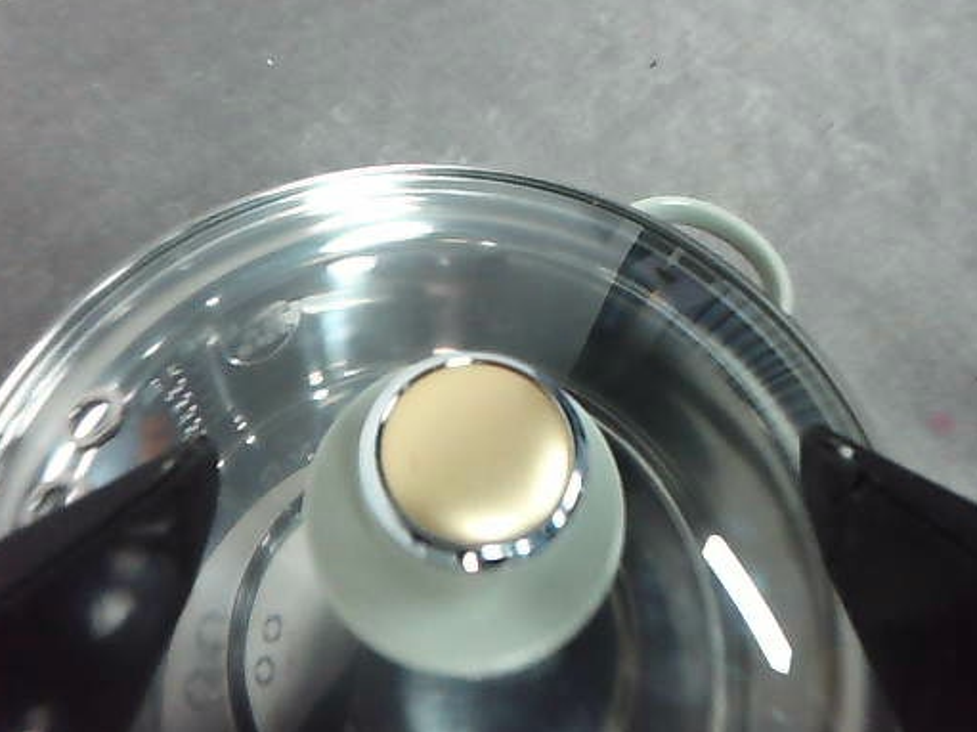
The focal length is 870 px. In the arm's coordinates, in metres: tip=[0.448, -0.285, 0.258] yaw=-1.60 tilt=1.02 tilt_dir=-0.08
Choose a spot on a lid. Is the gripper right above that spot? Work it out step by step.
Lid: at (438, 455)
Where the gripper would land: (494, 557)
Gap right in the image ≈ -0.012 m
Gap up in the image ≈ 0.020 m
Image right, in the arm's axes = (cos(yaw), sin(yaw)) = (cos(-1.60), sin(-1.60)) = (-0.029, -1.000)
Image up, in the arm's axes = (-sin(yaw), cos(yaw)) = (1.000, -0.029)
Move = gap right × image right + gap up × image up = -0.012 × (-0.029, -1.000) + 0.020 × (1.000, -0.029) = (0.020, 0.011) m
New position = tip + move = (0.448, -0.285) + (0.020, 0.011) = (0.468, -0.274) m
Distance to move = √(0.020² + 0.011²) = 0.023 m
Lined up (within 0.02 m)? 0.023 ≥ 0.02, so no
